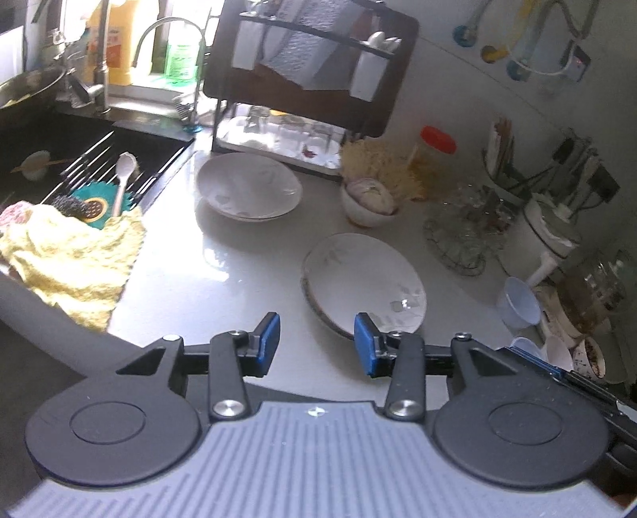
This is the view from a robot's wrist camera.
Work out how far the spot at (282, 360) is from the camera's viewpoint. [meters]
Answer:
0.345
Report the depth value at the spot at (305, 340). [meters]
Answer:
0.374
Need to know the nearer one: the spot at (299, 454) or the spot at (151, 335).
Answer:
spot at (299, 454)
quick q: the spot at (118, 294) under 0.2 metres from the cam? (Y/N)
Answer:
N.
